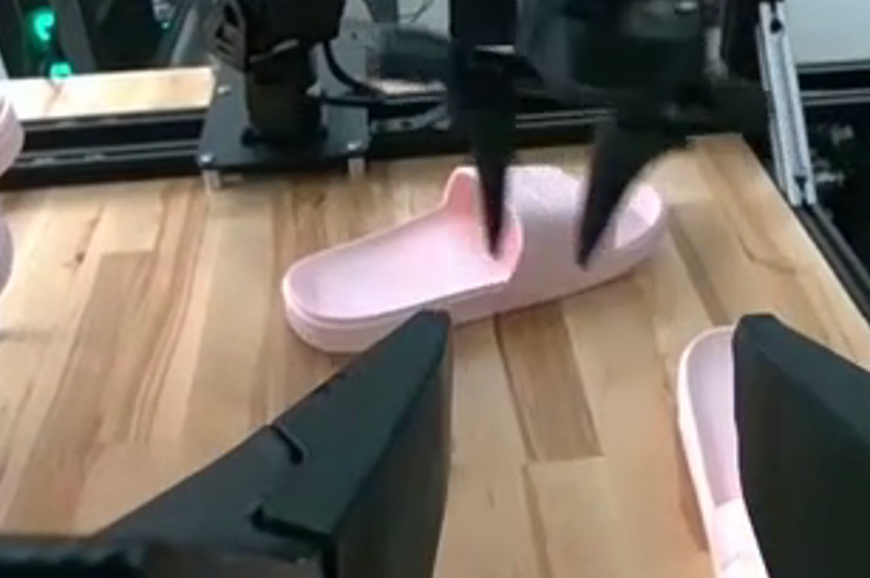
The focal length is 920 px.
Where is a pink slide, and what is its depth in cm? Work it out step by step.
Position in the image: (412, 267)
Edges: (284, 292), (657, 195)
Size in pixels = sqrt((657 - 284)**2 + (292 - 195)**2) = 385 px
Physical size ~ 25.8 cm
Depth = focal length * physical size / size in pixels = 920 * 25.8 / 385 = 61.7 cm
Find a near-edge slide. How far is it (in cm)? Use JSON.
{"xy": [707, 429], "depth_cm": 47.4}
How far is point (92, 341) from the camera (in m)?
0.558
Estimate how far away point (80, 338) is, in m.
0.560
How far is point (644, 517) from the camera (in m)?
0.455
